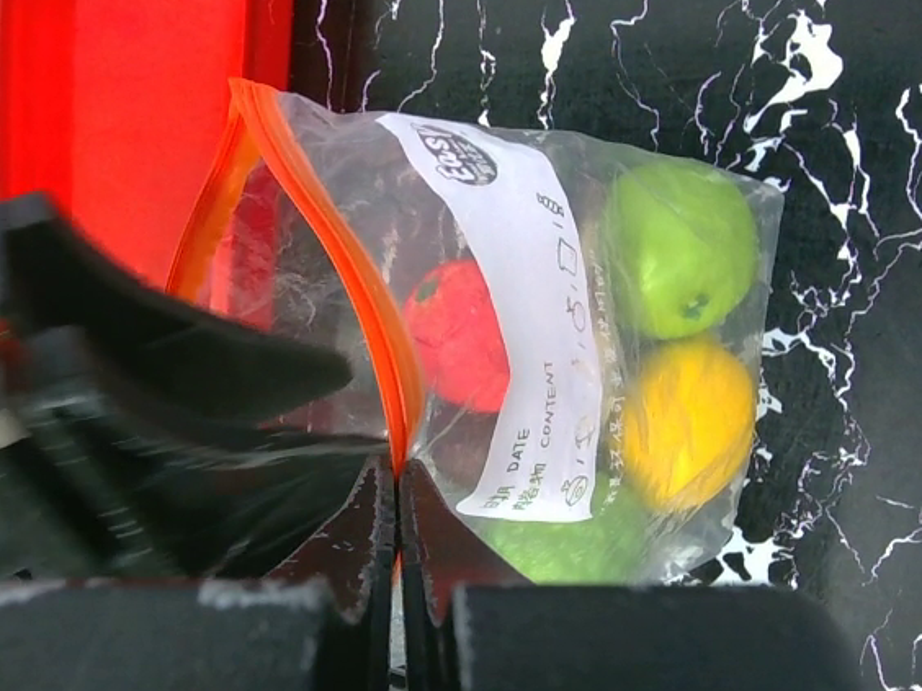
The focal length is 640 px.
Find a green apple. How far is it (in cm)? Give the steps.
Location: (680, 222)
Endpoints: (669, 159), (697, 332)
Size in pixels = √((697 - 669)² + (332 - 159)²) = 175 px
True size ≈ 8.2 cm
Distance from the camera = focal length · true size / size in pixels = 640 · 8.2 / 175 = 30.0 cm
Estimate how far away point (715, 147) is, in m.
0.327
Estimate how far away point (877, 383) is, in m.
0.312
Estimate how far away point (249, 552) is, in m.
0.175
